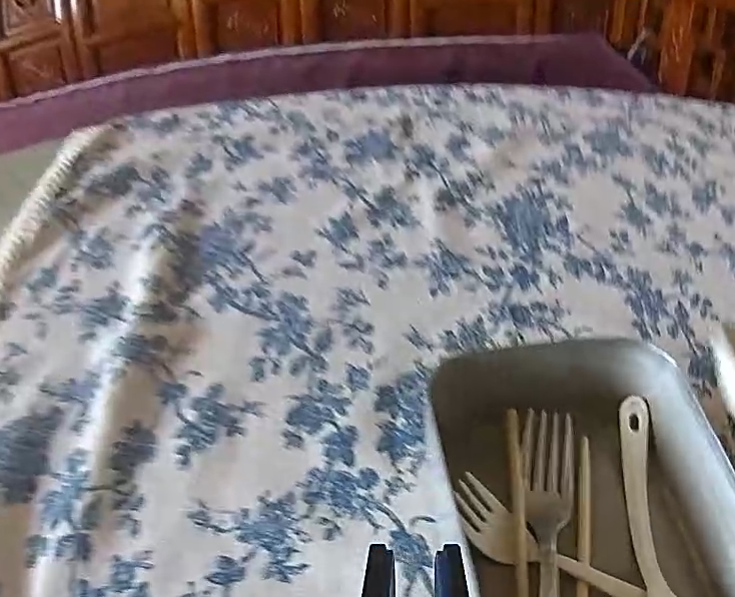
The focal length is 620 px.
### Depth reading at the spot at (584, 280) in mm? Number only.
396

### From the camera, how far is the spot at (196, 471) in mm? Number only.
293

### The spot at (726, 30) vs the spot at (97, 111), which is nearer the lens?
spot at (726, 30)

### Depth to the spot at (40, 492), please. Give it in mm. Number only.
285

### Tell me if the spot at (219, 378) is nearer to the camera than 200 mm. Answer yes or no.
No.

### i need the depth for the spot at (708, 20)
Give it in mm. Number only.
857

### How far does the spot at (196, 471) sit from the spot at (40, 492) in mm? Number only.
92

